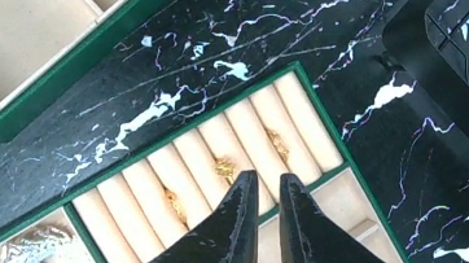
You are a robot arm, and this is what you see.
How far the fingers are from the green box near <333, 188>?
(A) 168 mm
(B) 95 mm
(A)
